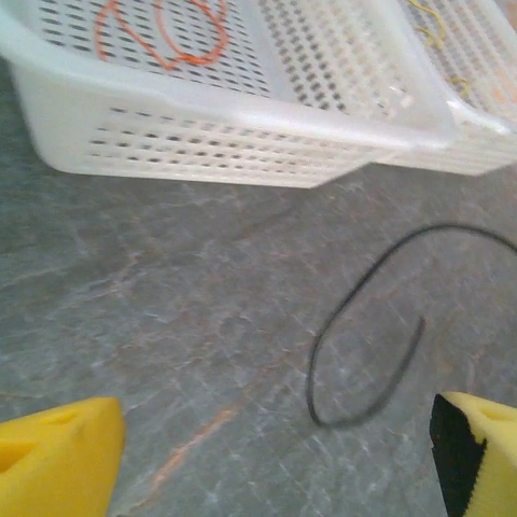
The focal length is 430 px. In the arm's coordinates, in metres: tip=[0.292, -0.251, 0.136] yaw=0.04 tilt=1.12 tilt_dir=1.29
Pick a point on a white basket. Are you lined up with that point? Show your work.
White basket: at (320, 91)
Going straight down, the gripper lands at: (124, 472)
Error right in the image: about 0.090 m
Error up in the image: about 0.273 m
Image right, in the arm's axes = (cos(yaw), sin(yaw)) = (cos(0.04), sin(0.04)) = (0.999, 0.040)
Image up, in the arm's axes = (-sin(yaw), cos(yaw)) = (-0.040, 0.999)
Move = error right * image right + error up * image up = 0.090 * (0.999, 0.040) + 0.273 * (-0.040, 0.999) = (0.079, 0.276) m
New position = tip + move = (0.292, -0.251) + (0.079, 0.276) = (0.371, 0.025) m
Length of the move = sqrt(0.079^2 + 0.276^2) = 0.287 m
Lined up (within 0.02 m)? 0.287 >= 0.02, so no
